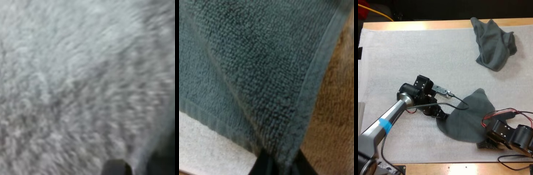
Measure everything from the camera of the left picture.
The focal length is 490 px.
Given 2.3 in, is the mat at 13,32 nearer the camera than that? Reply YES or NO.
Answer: NO
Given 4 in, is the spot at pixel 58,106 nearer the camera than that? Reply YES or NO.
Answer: NO
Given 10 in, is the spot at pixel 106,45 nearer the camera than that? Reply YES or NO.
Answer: YES
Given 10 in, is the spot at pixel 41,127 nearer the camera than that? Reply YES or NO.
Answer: YES
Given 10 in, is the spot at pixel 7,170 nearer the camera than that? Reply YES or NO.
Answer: YES
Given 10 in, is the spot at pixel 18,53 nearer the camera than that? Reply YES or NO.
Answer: YES
